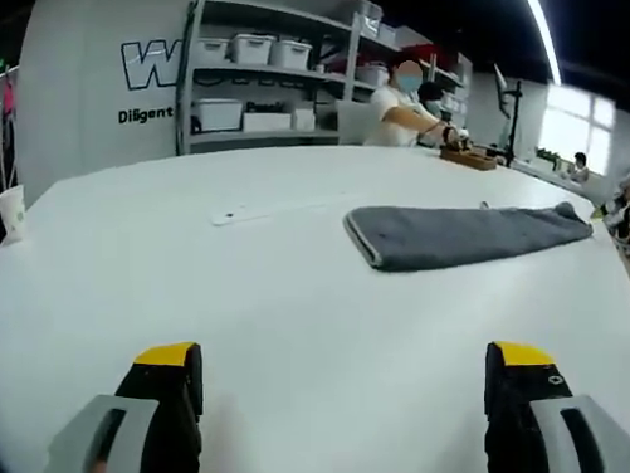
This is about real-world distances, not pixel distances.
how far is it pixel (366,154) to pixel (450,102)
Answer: 141.1 inches
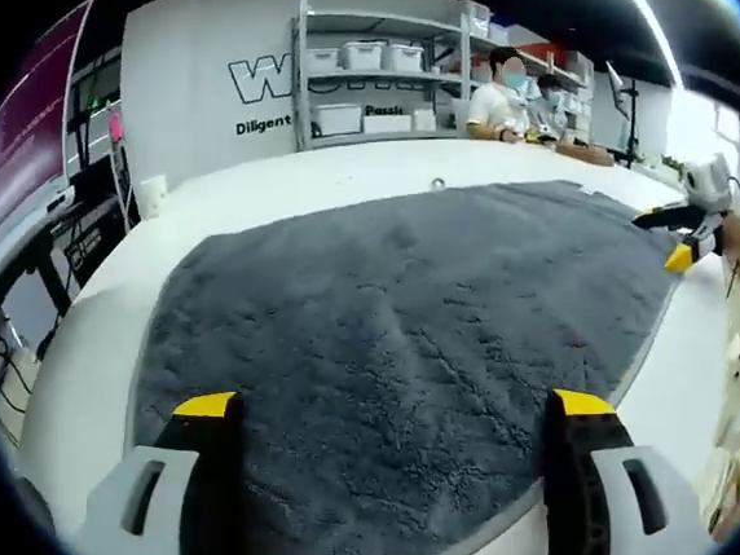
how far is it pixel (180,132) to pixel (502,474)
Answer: 110.8 inches
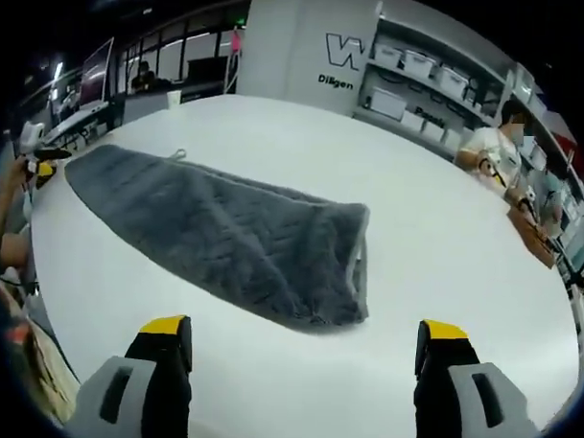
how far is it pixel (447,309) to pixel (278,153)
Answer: 15.9 inches
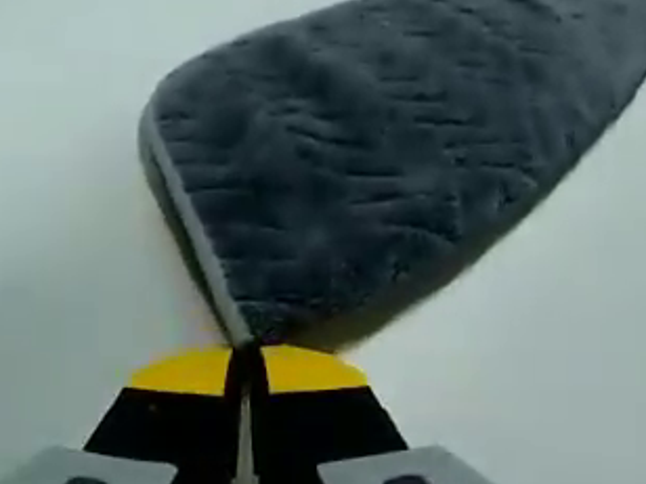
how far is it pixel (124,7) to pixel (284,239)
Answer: 11.0 inches
